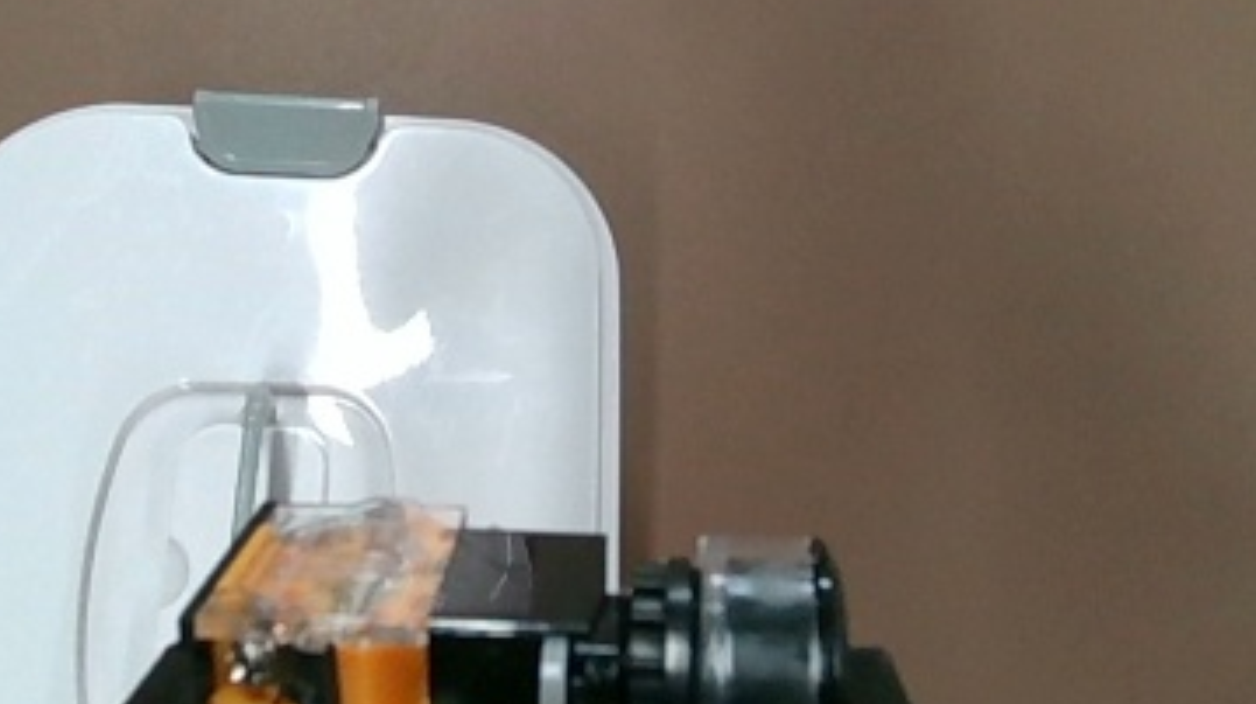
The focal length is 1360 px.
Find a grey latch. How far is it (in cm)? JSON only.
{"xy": [243, 134], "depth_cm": 47.1}
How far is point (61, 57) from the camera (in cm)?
64.8
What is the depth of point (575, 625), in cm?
13.2
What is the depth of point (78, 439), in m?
0.440
